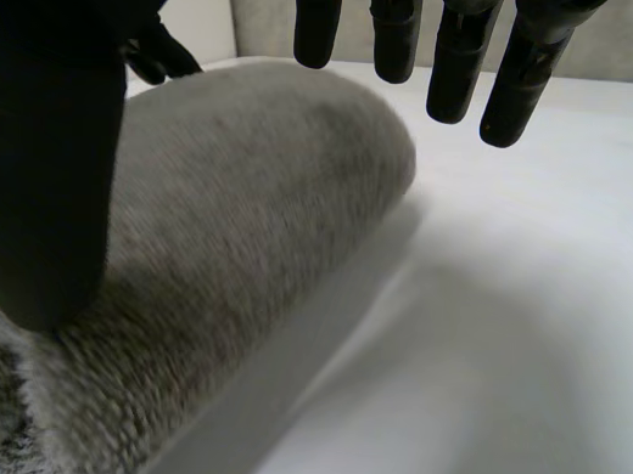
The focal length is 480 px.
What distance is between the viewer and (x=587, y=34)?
557mm

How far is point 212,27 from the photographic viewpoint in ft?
2.743

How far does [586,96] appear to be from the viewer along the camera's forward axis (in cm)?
52.2

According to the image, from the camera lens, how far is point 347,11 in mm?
734

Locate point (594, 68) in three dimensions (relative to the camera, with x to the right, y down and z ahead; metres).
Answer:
(0.321, -0.195, 0.565)

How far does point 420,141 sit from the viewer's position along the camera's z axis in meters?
0.443

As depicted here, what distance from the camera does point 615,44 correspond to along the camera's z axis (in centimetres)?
54.5

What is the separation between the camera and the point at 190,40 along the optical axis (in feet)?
2.634

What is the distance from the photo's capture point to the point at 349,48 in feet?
2.483

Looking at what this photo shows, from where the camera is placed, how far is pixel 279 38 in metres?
0.838
